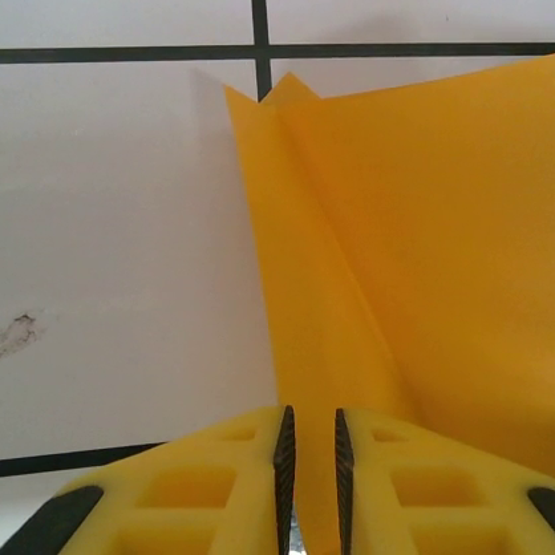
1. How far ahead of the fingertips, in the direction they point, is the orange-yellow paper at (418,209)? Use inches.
2.3 inches
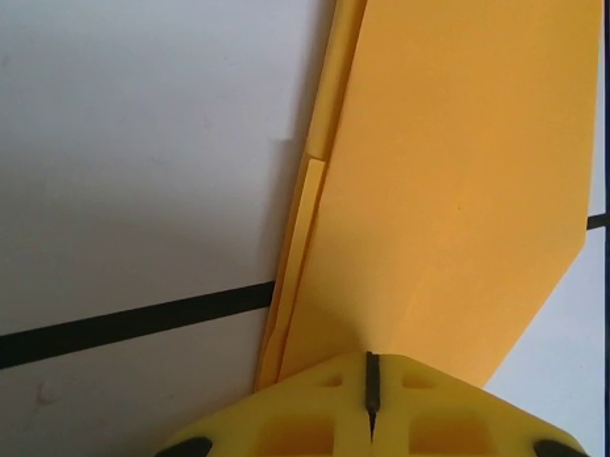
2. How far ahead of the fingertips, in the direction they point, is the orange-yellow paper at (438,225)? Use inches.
1.0 inches
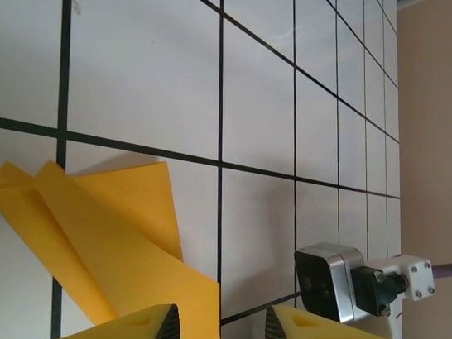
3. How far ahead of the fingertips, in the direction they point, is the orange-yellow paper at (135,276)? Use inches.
2.1 inches
